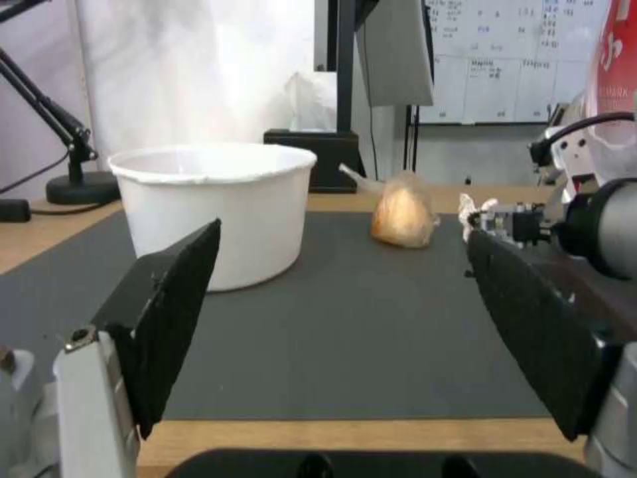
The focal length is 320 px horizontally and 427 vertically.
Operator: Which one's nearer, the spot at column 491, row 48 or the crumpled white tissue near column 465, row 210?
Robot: The crumpled white tissue near column 465, row 210
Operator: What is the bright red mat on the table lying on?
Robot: The mat is dark grey rather than bright red, and it lies on a wooden tabletop.
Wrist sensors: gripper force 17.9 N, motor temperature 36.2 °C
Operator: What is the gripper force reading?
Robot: 17.9 N
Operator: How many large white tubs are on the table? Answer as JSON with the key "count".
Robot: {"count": 1}
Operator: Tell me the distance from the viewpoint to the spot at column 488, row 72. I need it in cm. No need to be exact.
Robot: Approx. 279 centimeters
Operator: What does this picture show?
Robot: A robot gripper's view of a table with a tub and a clear bag holding something light brown, with another robot arm to the right and a whiteboard behind.
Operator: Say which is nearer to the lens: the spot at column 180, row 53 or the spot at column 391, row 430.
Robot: The spot at column 391, row 430
